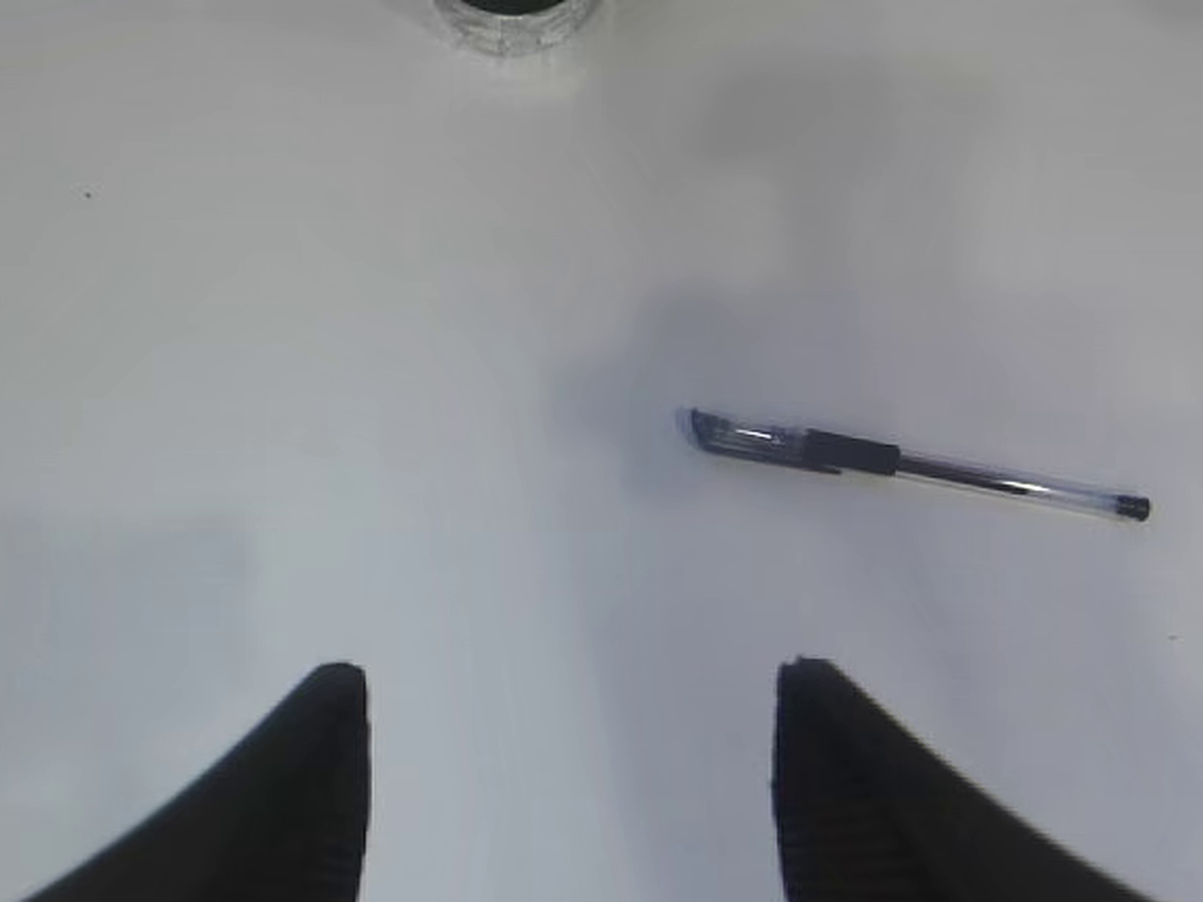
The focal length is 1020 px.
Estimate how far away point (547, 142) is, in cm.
35.6
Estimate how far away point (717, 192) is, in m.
0.354
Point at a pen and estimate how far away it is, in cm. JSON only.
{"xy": [917, 460], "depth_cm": 33.4}
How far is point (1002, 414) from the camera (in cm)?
34.0
